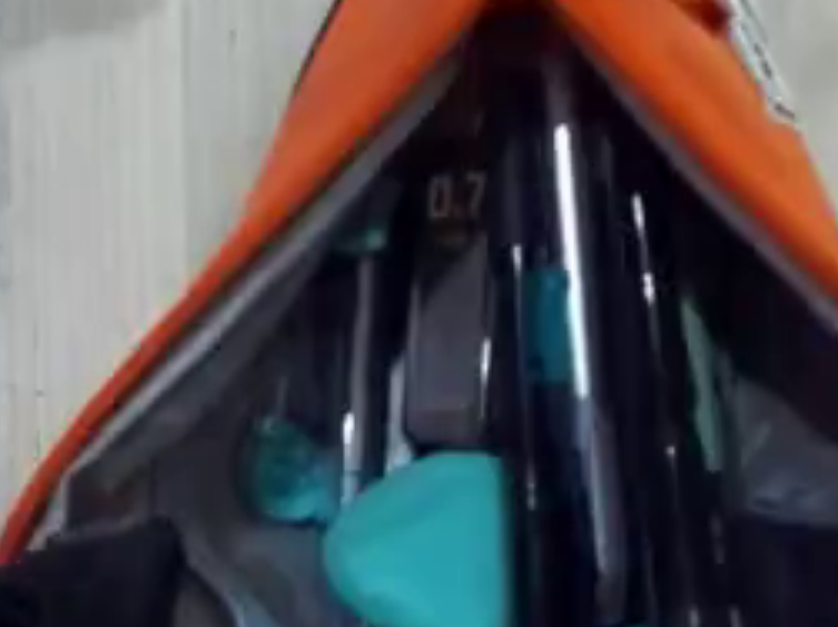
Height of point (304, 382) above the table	0.024 metres
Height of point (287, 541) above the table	0.023 metres
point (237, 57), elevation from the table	0.000 metres
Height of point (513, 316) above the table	0.035 metres
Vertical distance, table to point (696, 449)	0.030 metres
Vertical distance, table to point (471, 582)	0.029 metres
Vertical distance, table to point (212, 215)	0.000 metres
